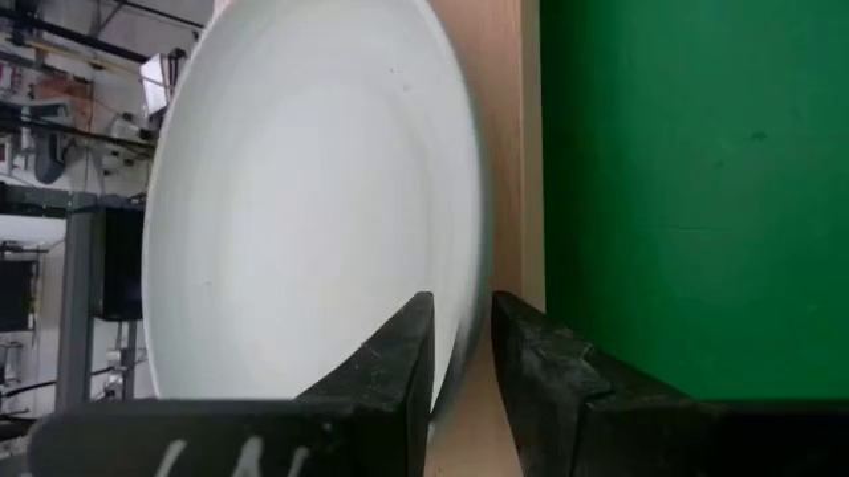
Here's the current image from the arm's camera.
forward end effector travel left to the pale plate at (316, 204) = 7 cm.
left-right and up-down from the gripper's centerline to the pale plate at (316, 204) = Left 6 cm; up 1 cm.
